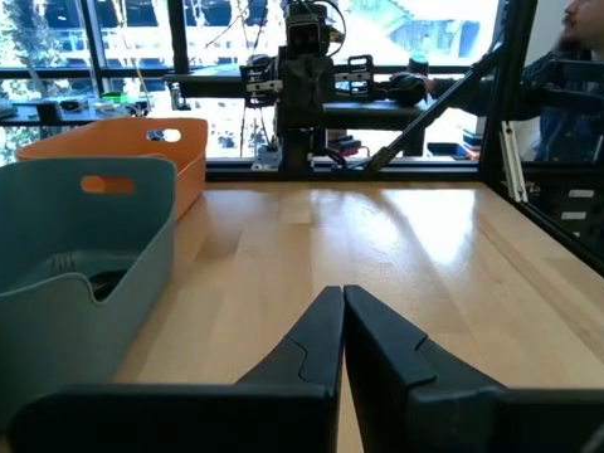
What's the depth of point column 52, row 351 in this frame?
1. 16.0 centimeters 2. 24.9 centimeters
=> 2
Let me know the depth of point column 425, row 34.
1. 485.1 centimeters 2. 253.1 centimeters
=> 2
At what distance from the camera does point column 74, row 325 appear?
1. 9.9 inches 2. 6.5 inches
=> 1
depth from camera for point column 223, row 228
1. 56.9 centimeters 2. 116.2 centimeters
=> 1
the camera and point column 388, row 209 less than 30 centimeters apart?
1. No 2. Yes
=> 1
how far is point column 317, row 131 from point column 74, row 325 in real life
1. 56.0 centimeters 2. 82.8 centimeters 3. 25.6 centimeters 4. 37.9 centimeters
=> 1
